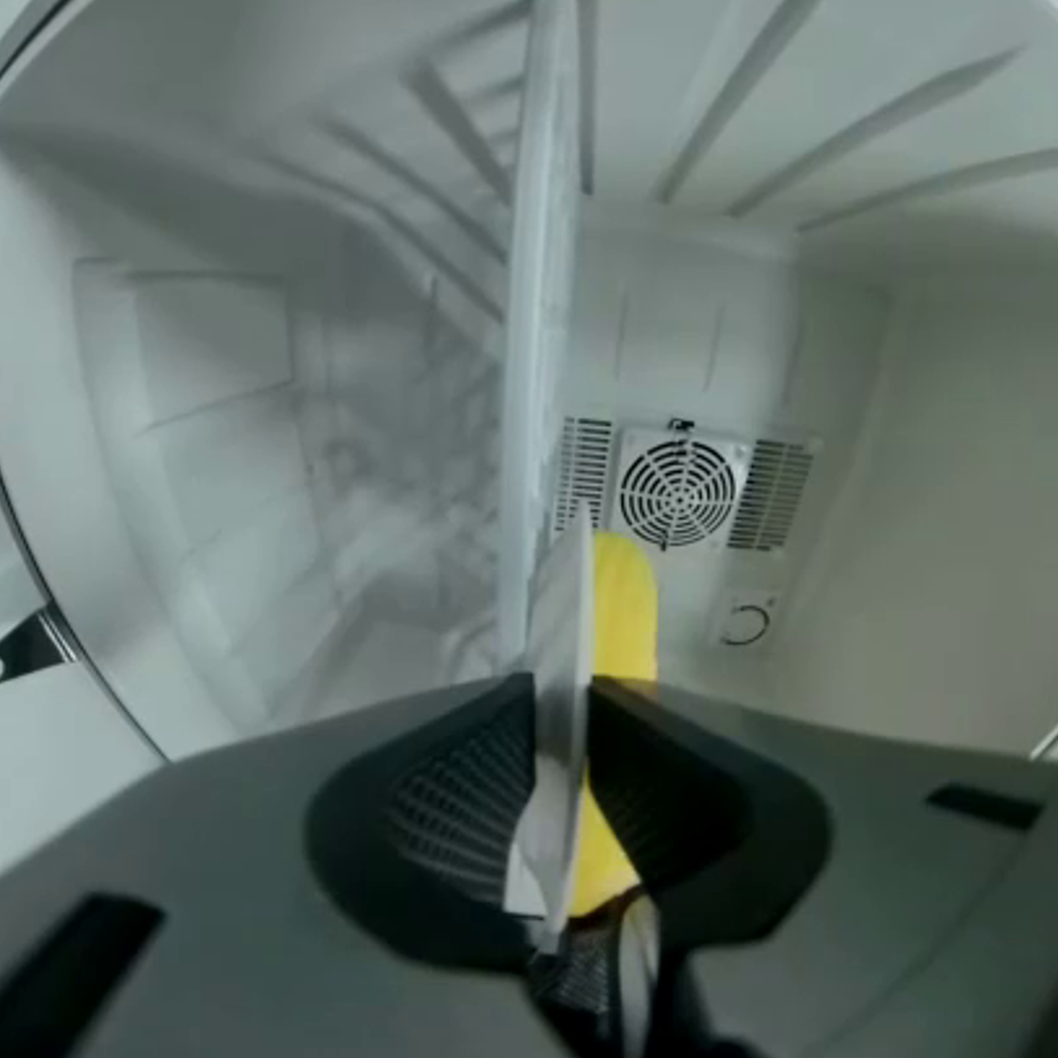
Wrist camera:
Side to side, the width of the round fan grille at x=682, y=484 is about 8.1 cm.
